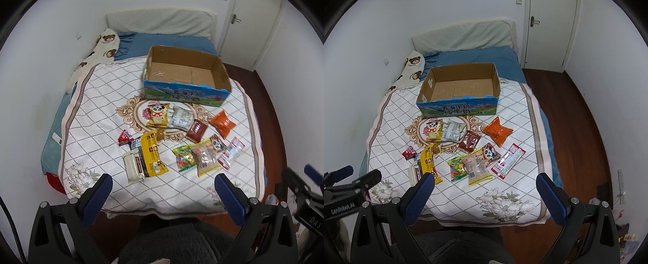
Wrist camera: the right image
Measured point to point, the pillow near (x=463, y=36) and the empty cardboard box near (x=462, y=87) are 152cm apart.
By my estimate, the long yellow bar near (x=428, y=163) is 47cm from the camera.
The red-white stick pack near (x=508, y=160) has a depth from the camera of 48cm.
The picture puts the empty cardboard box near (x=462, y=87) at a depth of 65cm.
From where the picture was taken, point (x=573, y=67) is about 160cm away.
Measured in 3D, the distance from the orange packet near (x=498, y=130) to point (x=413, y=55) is 183cm.
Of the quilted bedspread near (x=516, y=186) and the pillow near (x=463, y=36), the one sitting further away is the pillow.
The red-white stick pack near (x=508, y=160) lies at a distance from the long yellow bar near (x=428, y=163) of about 33cm.
